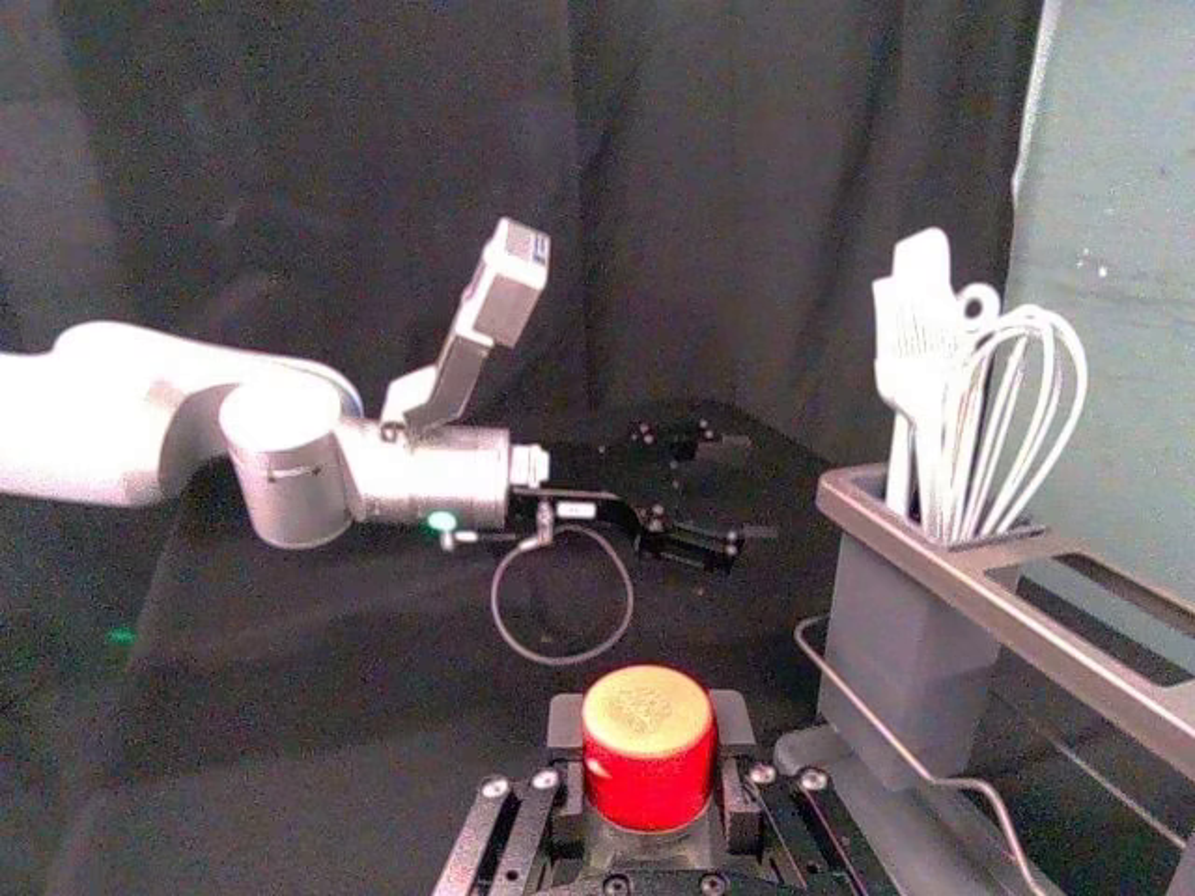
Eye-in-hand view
<question>For my lab report, what is the width of the red cap at <648, 732>, in cm?</question>
<answer>Around 2.5 cm</answer>
<question>Depth to the red cap at <648, 732>, please. Answer in cm.</question>
<answer>Around 13.6 cm</answer>
